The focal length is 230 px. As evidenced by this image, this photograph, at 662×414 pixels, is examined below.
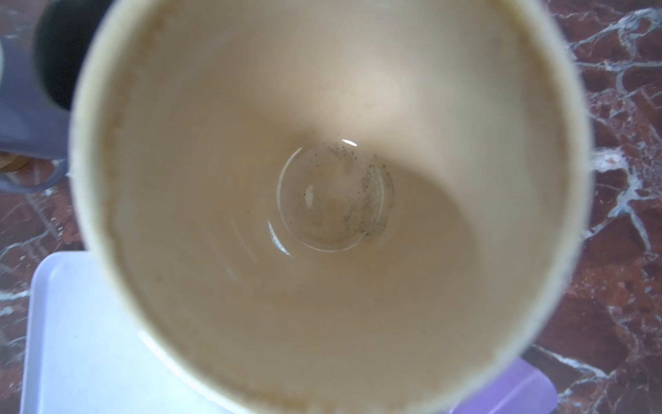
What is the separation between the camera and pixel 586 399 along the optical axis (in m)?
0.174

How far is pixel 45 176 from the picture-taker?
0.274m

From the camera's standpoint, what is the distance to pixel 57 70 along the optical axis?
0.506 ft

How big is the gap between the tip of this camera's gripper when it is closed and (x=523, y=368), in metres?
0.166

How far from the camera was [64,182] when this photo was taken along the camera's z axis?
0.883 feet

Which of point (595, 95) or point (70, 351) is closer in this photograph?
point (595, 95)

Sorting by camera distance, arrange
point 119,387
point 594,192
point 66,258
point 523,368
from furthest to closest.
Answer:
point 66,258, point 119,387, point 594,192, point 523,368

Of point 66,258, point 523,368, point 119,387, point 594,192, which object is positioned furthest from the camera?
point 66,258

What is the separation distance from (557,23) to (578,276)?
199mm

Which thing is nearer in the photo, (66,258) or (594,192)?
(594,192)

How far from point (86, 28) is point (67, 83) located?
0.041 meters

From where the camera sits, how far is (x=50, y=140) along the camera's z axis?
215mm

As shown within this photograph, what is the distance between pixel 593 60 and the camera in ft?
0.637

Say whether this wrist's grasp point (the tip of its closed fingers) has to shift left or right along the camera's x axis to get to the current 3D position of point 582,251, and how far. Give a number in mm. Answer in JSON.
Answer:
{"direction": "right", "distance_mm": 205}

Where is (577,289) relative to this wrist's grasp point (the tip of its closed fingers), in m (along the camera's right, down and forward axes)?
(0.200, 0.008, 0.087)

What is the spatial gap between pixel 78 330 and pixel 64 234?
0.100 m

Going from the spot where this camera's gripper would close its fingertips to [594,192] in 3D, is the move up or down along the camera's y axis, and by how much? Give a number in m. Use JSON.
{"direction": "up", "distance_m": 0.063}

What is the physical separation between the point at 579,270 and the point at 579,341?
0.050 meters

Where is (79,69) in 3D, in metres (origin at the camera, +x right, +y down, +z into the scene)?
(-0.170, -0.092, 0.164)

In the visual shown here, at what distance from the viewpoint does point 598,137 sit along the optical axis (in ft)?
0.618

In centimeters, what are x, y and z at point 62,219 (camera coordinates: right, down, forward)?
(-29.5, 1.1, 26.5)

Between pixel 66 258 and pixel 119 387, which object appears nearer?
pixel 119 387

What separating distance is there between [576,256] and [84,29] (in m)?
0.398

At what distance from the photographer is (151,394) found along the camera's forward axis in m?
0.225

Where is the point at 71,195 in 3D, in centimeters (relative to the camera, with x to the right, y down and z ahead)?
(-28.5, -1.4, 26.6)

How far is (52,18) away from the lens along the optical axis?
0.151 meters

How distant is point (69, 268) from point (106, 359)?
0.100 metres
